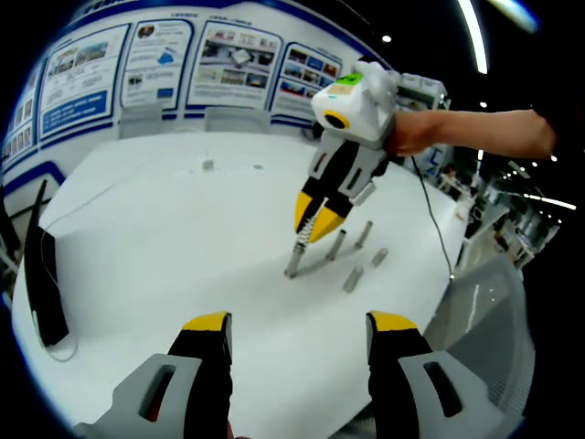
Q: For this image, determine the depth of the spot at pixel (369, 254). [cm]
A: Somewhere near 35.5 centimetres.
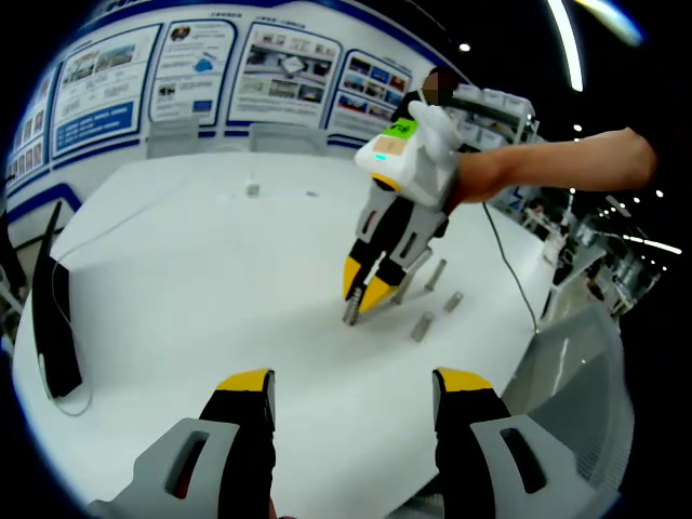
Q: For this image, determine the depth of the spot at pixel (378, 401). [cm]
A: Somewhere near 19.2 centimetres.
